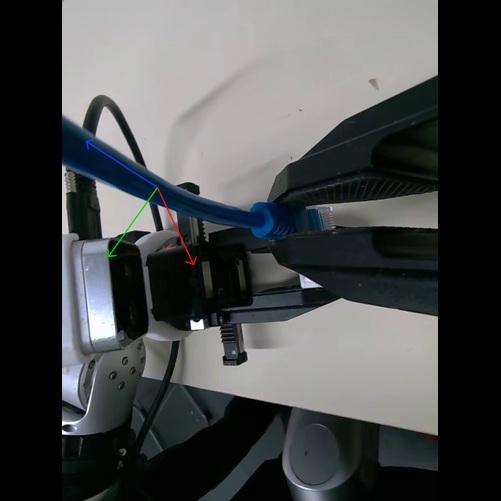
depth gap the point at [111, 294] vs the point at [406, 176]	0.043 m.
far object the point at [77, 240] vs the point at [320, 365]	The point at [320, 365].
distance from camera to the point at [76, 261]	0.107 m.
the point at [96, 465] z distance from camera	0.203 m.
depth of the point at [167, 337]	0.179 m.
